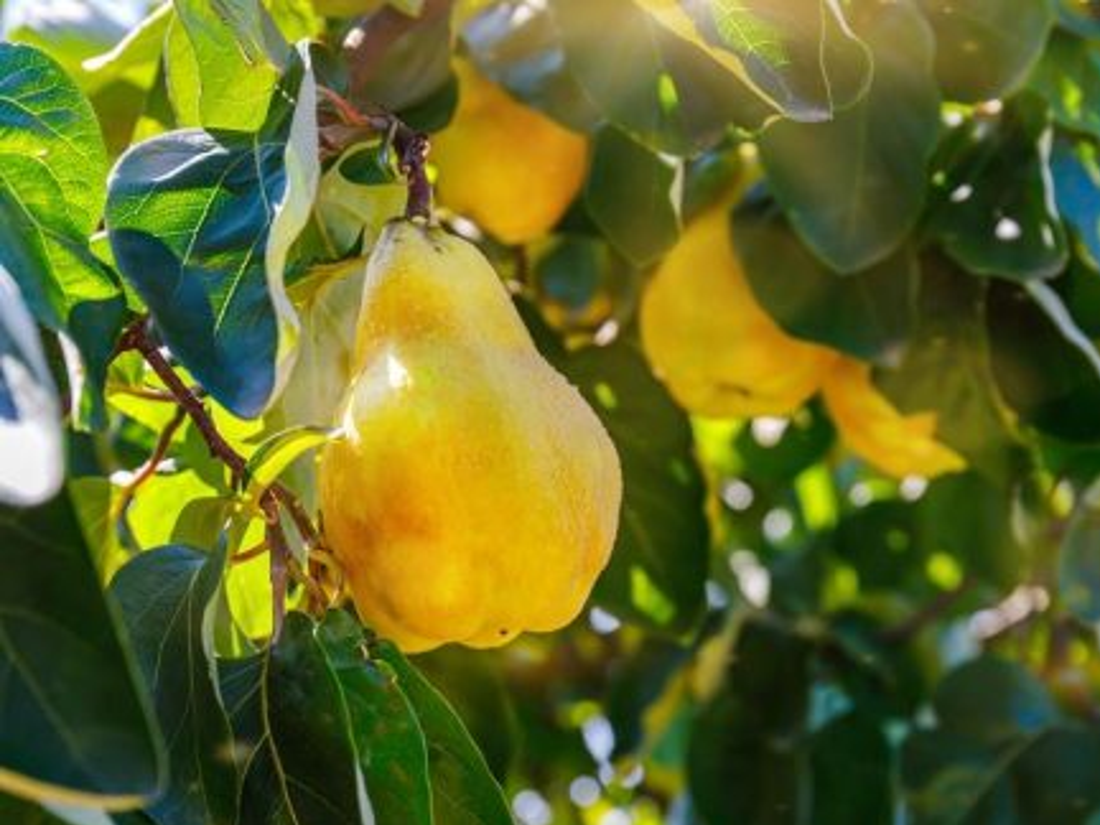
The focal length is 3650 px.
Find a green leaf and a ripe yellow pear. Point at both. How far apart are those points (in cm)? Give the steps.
Green leaf: pixel (220, 243), depth ≈ 87.3 cm
Ripe yellow pear: pixel (462, 457), depth ≈ 86.5 cm
Difference across the image ≈ 7.8 cm
Depth difference = 87.3 - 86.5 = 0.8 cm
Distance = √(difference across the image² + depth difference²) = √(7.8² + 0.8²) = 7.8 cm
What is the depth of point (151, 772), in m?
0.720
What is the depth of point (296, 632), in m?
0.868
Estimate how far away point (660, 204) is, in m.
1.144
